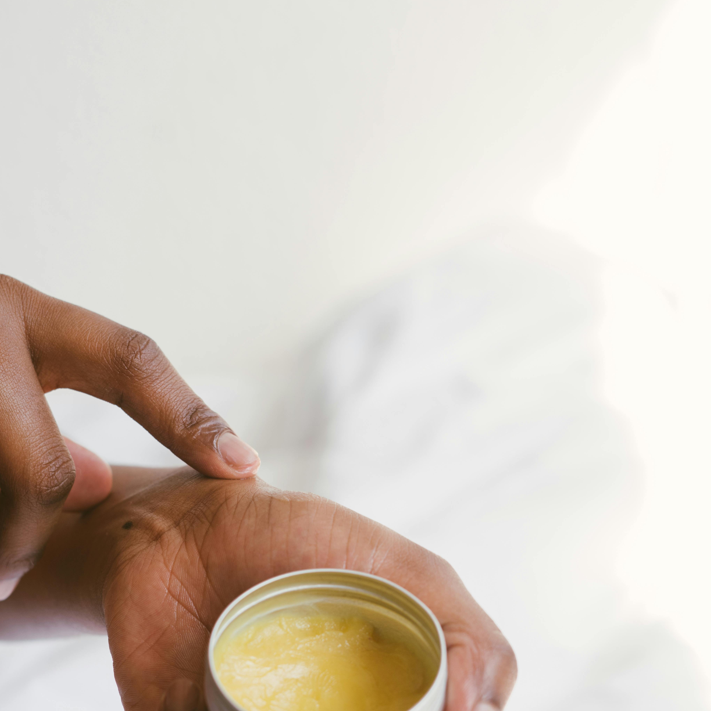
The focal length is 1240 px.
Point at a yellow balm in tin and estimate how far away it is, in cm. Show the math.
Pixel: (318, 670)
Endpoints: (214, 659), (428, 681)
Apparent size = √((428 − 214)² + (681 − 659)²) = 215 px
True size ≈ 6.5 cm
Depth = focal length × true size ÷ apparent size = 1240 × 6.5 ÷ 215 = 37.5 cm
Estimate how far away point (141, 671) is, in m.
0.444
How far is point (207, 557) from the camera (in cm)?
46.4
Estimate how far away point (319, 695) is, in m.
0.368
